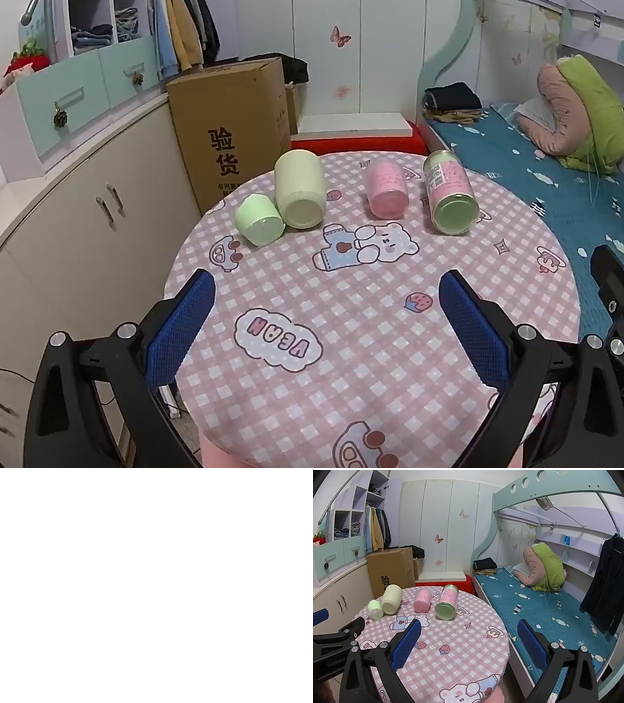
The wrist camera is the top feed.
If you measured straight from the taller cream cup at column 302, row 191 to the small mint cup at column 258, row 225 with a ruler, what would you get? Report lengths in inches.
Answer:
2.8
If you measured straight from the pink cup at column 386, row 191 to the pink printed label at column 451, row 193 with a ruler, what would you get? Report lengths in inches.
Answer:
3.4
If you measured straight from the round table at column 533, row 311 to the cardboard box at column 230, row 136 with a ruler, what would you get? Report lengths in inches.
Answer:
44.1
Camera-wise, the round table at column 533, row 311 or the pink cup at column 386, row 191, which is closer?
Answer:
round table
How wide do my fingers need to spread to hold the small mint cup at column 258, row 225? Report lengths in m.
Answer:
0.057
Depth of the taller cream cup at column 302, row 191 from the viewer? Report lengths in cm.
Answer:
36.3
